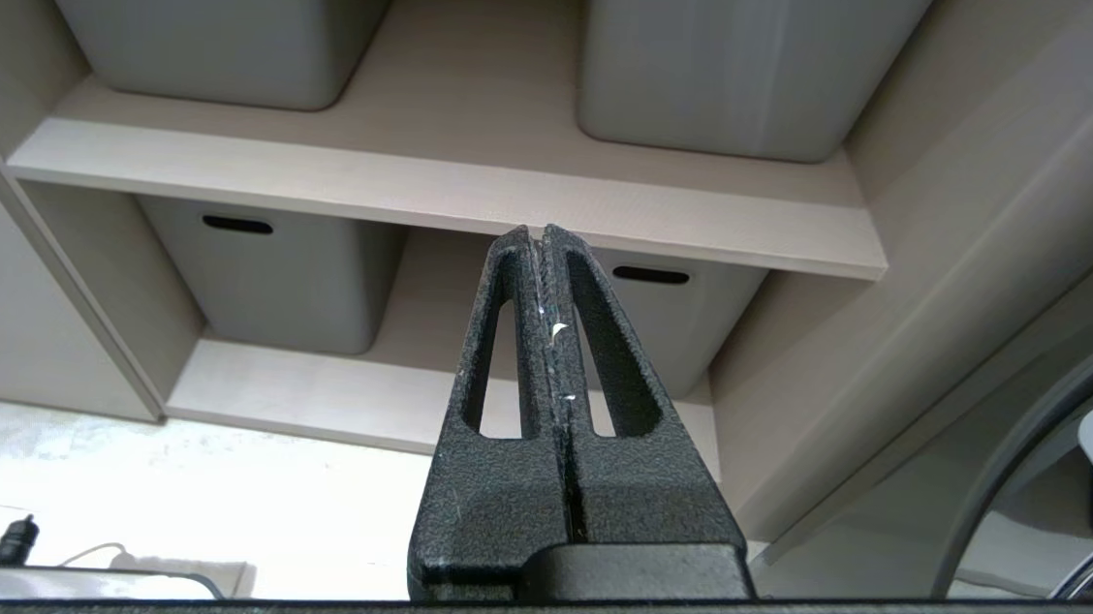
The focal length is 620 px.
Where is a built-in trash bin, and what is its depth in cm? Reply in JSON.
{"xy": [223, 7], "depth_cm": 49.1}
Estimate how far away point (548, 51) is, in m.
0.654
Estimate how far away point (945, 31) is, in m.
0.427
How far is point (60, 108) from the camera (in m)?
0.554
